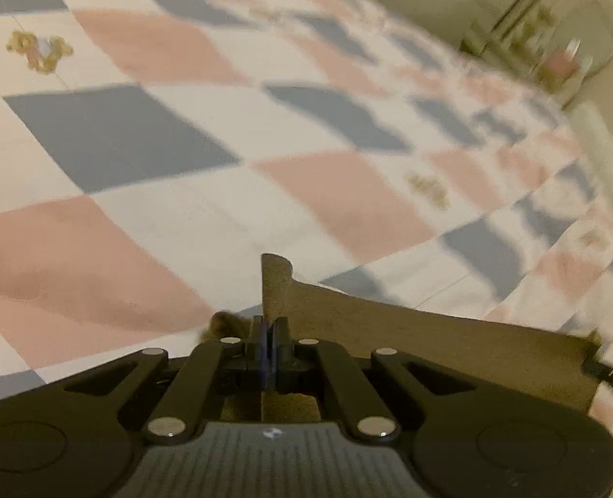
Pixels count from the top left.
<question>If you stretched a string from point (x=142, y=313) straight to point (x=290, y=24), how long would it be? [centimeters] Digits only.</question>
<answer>49.6</answer>
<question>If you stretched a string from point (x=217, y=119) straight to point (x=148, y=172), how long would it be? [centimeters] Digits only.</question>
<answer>9.5</answer>
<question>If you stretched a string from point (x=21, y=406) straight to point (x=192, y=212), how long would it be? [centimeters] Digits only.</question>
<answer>22.2</answer>
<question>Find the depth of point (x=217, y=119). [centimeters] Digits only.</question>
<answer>31.9</answer>
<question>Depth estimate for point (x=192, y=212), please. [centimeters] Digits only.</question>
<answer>26.4</answer>
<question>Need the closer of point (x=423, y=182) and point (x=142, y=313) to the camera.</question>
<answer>point (x=142, y=313)</answer>
